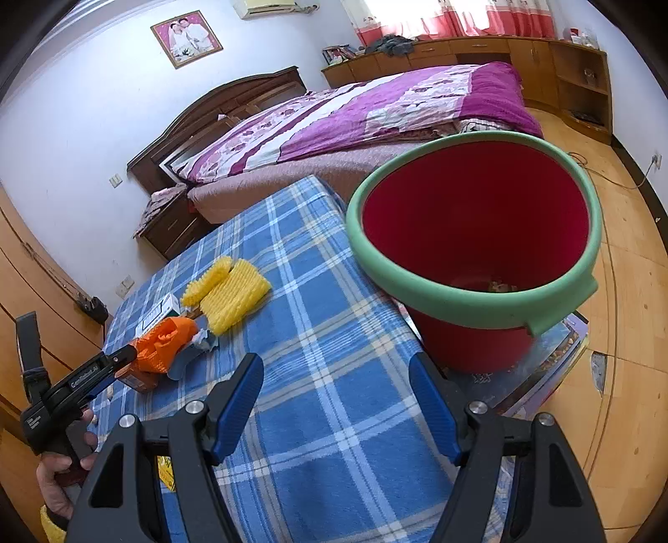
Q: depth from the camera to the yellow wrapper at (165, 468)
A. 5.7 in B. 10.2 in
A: A
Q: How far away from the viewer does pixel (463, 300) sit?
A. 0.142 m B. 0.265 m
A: A
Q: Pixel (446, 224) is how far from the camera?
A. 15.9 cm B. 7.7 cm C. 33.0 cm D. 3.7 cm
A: C
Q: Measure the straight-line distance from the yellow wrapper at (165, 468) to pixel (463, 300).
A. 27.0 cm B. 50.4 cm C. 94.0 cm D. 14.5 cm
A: A
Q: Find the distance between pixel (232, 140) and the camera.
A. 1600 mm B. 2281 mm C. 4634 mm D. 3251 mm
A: A
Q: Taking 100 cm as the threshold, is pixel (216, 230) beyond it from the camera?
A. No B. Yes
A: A
